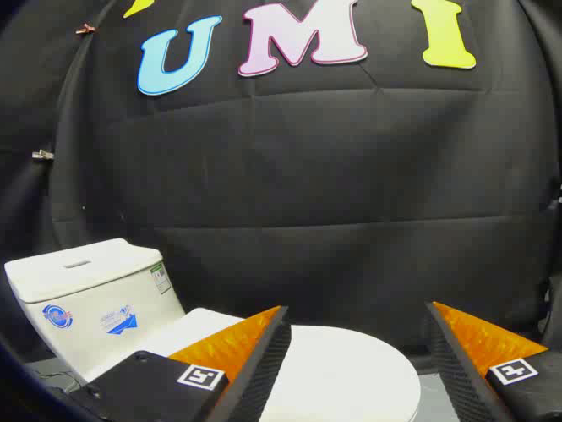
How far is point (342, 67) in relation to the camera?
61.4cm

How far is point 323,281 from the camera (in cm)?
69.7

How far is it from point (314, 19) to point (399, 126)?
443 millimetres

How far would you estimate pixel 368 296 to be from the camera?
676 mm

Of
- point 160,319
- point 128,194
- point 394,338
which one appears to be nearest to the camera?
point 160,319

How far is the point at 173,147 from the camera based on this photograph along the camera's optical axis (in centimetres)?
74.7

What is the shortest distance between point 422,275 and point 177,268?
0.70 meters

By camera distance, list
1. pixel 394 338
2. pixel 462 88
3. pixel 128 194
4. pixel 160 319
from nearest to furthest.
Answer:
pixel 160 319, pixel 462 88, pixel 394 338, pixel 128 194

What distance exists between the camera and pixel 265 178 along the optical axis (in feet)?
2.29

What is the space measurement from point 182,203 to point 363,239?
0.50 m

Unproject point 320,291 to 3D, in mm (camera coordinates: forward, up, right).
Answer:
(702, -244, 95)

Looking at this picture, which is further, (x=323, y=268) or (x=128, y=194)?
(x=128, y=194)

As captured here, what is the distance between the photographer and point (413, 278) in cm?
64.4

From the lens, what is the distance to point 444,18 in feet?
1.69

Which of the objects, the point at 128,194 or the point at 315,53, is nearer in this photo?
the point at 315,53

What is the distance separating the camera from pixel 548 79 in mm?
448

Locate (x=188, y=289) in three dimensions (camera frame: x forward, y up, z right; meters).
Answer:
(0.794, -0.272, -0.295)

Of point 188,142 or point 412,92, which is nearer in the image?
point 412,92

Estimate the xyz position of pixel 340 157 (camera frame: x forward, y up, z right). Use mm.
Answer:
(648, 148, 140)

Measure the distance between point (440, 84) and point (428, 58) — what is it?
0.10m

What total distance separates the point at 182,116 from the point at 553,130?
1.11 metres

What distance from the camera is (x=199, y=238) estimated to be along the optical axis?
2.487 ft

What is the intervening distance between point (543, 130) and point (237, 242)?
952 millimetres
